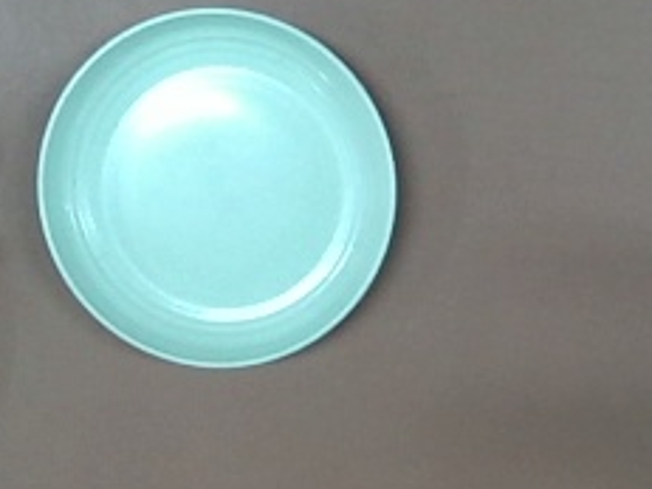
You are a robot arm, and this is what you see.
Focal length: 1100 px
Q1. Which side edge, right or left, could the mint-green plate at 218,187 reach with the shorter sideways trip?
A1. left

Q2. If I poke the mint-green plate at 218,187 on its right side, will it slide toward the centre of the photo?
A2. no

